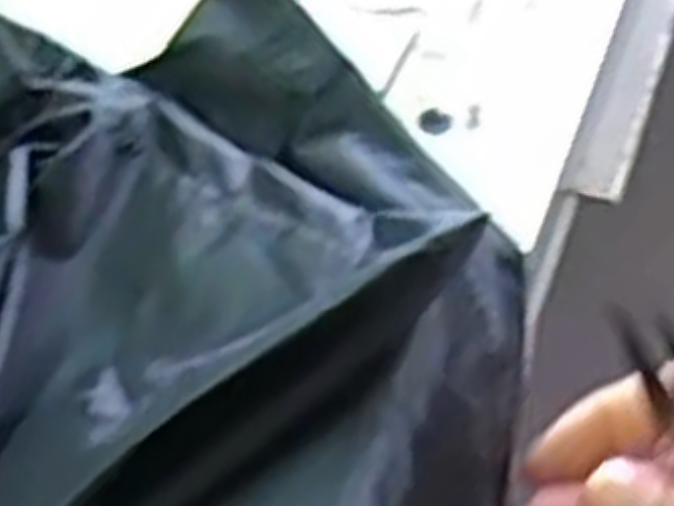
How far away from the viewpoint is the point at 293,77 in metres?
0.368

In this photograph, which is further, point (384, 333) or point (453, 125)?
point (453, 125)

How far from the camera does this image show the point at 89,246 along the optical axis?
35.0 centimetres

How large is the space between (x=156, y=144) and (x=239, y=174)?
25mm

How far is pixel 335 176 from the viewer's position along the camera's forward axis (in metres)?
0.354

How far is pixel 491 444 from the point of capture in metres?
0.330

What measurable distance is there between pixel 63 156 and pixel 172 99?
0.035m

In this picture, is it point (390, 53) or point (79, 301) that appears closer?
point (79, 301)

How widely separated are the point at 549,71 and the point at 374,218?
94 millimetres

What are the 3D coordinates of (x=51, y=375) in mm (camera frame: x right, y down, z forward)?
(-60, 26, 327)

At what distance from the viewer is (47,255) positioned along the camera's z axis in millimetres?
350

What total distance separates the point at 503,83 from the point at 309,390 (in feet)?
0.433

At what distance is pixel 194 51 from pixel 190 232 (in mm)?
58

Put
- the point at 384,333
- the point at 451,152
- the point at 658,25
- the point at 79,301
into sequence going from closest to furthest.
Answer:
the point at 384,333 → the point at 79,301 → the point at 451,152 → the point at 658,25

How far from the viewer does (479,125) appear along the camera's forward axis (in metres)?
0.390

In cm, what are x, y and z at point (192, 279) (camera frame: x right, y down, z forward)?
(-3.1, 0.6, 33.5)

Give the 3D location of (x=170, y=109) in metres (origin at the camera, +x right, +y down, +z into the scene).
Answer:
(-0.041, -0.035, 0.372)

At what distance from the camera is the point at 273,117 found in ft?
1.201

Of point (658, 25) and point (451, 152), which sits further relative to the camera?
point (658, 25)

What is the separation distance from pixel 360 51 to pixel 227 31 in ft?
0.167

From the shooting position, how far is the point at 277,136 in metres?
0.363

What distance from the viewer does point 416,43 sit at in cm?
41.1

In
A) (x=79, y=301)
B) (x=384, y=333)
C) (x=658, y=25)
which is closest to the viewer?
(x=384, y=333)
